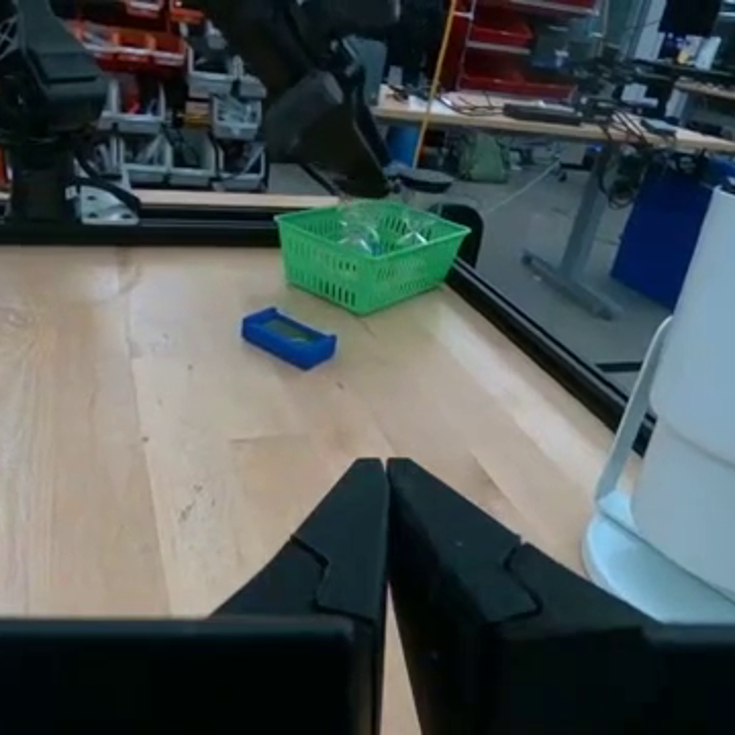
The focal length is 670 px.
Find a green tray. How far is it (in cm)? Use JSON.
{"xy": [366, 282], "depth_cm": 53.4}
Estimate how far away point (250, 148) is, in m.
2.21
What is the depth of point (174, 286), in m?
0.56
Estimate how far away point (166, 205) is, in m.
0.68
